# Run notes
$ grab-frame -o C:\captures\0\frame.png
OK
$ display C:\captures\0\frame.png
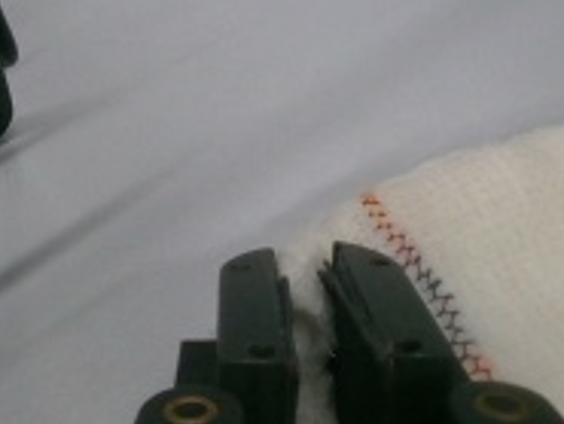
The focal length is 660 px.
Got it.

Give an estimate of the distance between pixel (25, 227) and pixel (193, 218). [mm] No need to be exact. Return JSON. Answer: {"estimate_mm": 31}
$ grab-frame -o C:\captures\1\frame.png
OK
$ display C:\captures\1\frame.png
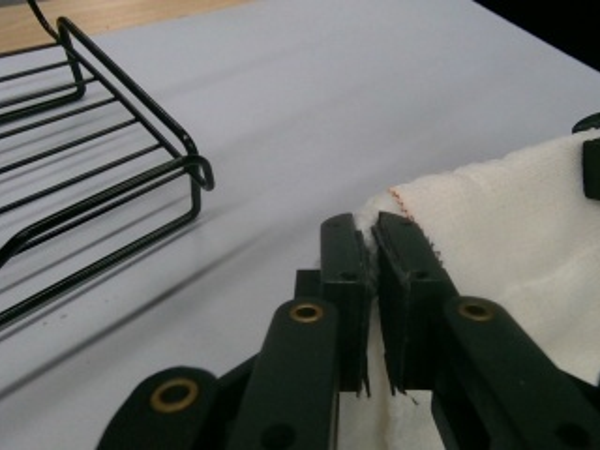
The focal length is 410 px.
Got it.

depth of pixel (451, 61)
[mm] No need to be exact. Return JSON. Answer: {"estimate_mm": 318}
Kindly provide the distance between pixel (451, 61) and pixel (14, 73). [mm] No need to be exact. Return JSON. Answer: {"estimate_mm": 297}
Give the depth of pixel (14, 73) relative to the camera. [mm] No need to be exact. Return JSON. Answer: {"estimate_mm": 239}
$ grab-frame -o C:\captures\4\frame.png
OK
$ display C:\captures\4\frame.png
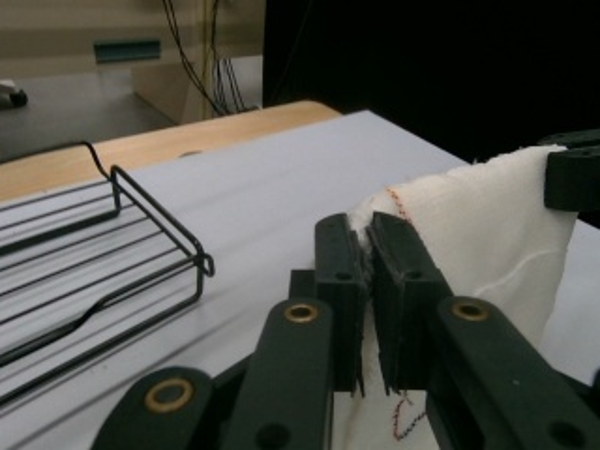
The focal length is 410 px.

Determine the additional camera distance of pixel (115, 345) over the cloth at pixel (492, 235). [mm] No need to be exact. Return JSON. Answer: {"estimate_mm": 88}
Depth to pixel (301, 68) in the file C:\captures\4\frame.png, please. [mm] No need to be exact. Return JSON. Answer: {"estimate_mm": 1386}
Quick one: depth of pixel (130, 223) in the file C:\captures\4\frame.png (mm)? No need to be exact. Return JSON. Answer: {"estimate_mm": 312}
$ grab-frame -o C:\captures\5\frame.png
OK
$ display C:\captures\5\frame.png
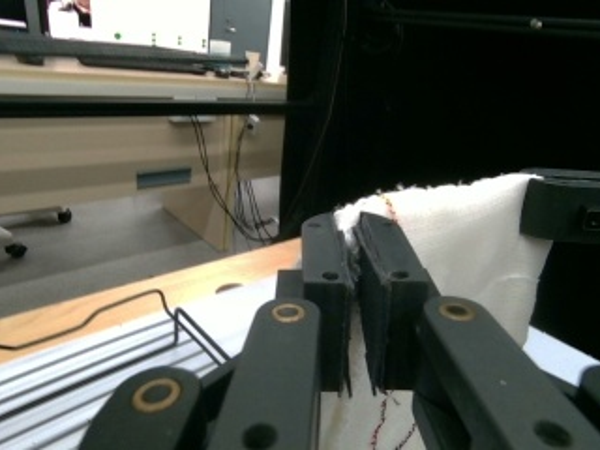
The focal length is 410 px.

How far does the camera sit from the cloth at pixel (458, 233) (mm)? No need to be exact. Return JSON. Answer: {"estimate_mm": 140}
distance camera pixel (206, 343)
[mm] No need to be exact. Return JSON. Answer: {"estimate_mm": 403}
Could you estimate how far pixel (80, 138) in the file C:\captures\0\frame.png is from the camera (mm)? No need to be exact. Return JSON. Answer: {"estimate_mm": 130}
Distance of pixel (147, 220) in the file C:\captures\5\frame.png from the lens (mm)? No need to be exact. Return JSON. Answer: {"estimate_mm": 2014}
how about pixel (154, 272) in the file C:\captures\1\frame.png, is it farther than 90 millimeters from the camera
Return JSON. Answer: {"estimate": true}
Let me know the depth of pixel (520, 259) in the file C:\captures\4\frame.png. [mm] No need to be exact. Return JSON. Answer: {"estimate_mm": 155}
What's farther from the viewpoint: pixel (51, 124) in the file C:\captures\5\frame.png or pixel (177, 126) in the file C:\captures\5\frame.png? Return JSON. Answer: {"estimate": "pixel (177, 126) in the file C:\\captures\\5\\frame.png"}
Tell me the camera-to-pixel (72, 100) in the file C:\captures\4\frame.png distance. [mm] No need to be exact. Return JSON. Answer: {"estimate_mm": 1811}
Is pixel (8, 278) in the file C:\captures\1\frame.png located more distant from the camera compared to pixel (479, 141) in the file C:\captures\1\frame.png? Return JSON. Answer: {"estimate": false}
